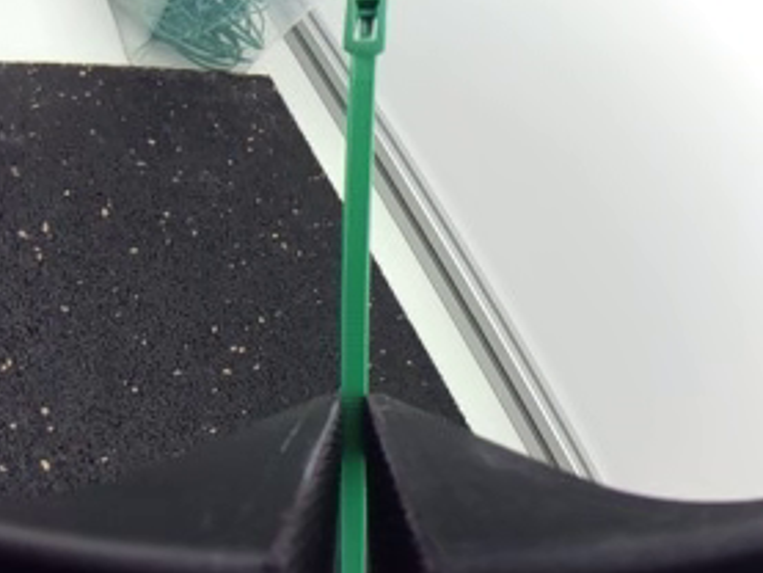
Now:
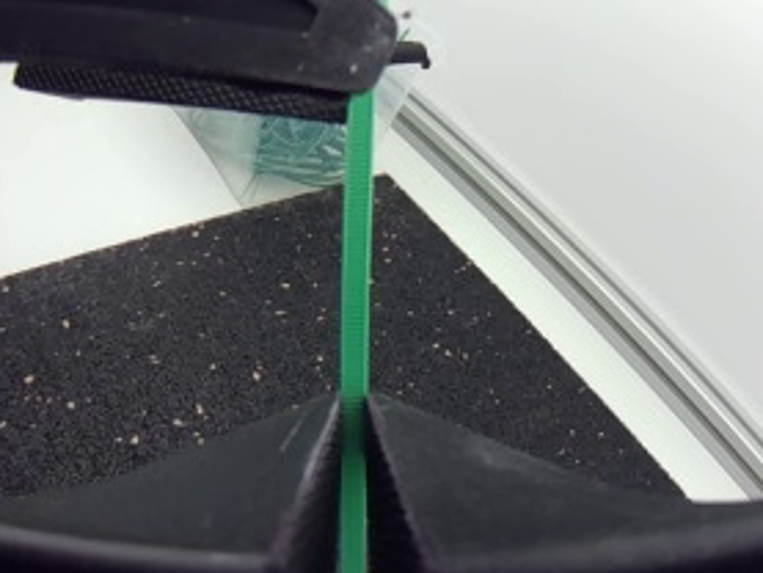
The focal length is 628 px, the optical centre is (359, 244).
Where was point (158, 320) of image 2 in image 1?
[27, 138]
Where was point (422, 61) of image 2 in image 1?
out of view
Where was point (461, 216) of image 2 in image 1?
[326, 135]
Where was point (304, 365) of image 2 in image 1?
[150, 215]
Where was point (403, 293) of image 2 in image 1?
[256, 181]
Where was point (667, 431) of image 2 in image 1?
[471, 381]
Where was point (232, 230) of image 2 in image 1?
[116, 80]
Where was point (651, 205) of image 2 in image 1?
[505, 172]
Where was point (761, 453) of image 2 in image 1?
[556, 426]
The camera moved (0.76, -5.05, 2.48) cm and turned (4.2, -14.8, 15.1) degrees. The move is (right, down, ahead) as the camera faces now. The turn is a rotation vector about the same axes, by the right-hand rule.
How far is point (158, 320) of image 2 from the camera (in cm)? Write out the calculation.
Same point in image 1: (27, 138)
Lens distortion: too large to triangulate
Depth by eye ≈ 44.2 cm
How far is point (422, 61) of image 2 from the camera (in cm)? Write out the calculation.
Same point in image 1: out of view, so can't triangulate
Depth by eye ≈ 51.1 cm
